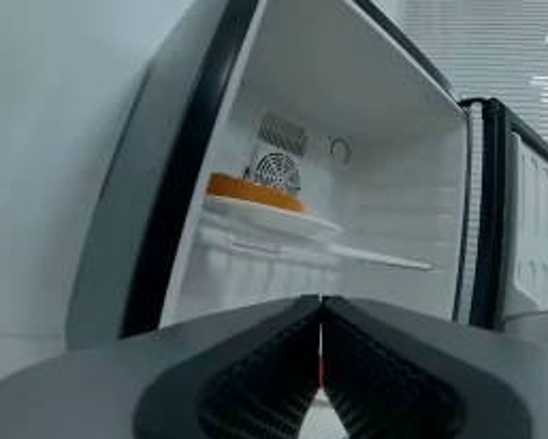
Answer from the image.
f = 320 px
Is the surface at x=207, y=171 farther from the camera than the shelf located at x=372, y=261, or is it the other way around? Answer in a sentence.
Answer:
Between the surface at x=207, y=171 and the shelf located at x=372, y=261, the one lying at greater depth is the shelf located at x=372, y=261.
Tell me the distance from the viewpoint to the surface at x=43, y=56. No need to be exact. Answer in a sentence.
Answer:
Measured from the camera, the surface at x=43, y=56 is 0.35 m away.
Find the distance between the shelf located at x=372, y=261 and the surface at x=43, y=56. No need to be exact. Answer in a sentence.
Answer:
The Euclidean distance from the shelf located at x=372, y=261 to the surface at x=43, y=56 measures 0.49 m.
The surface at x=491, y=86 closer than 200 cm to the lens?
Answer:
yes
